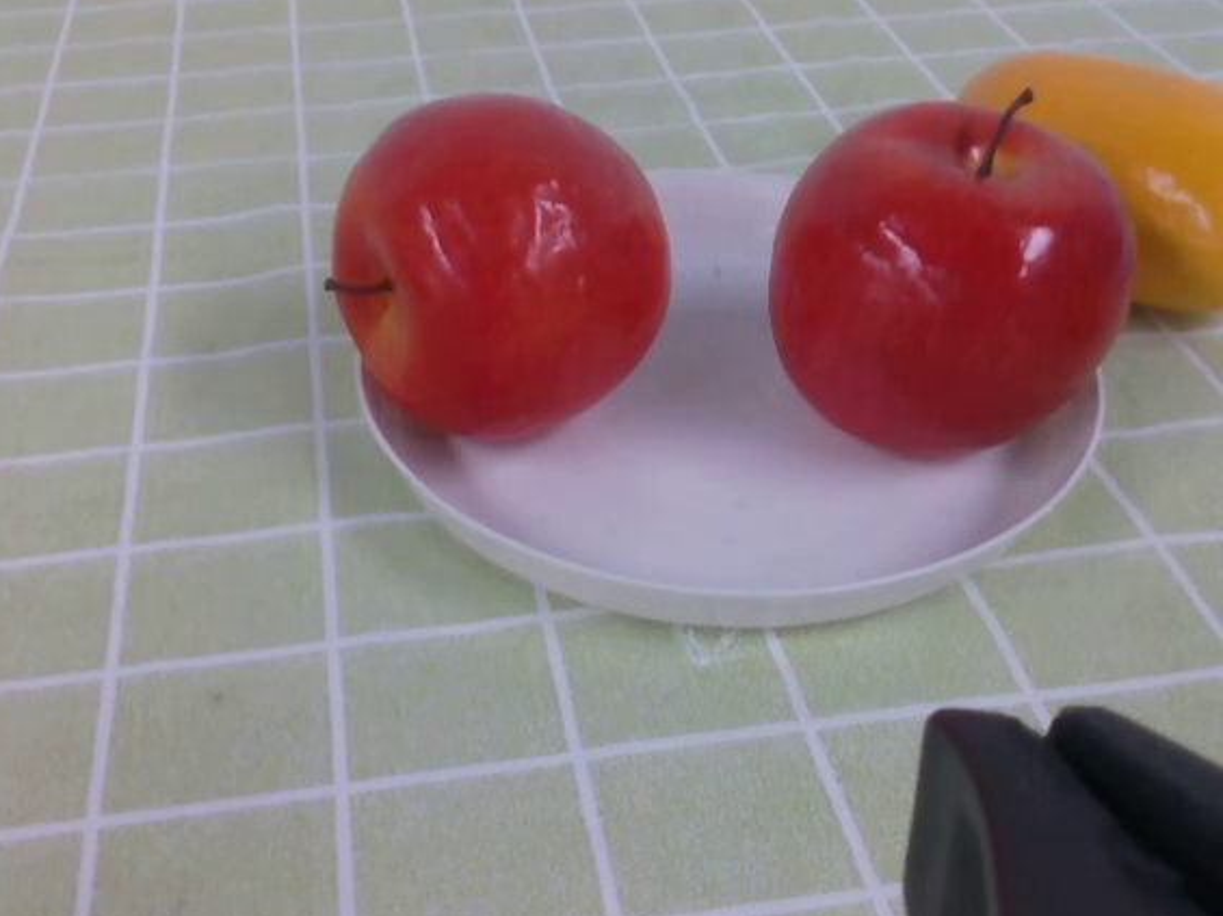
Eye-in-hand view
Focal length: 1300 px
Question: relative to the mango, is the apple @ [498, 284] left or right in the picture?
Answer: left

Question: In the photo, is the white plate @ [695, 501] further right or further left than the mango?
Answer: left

Question: Would the robot find the apple narrow enough for its fingers, which open to 40mm? (Y/N)
Answer: N

Question: To reach the mango, which vertical direction in the picture must the apple travel?
Answer: up

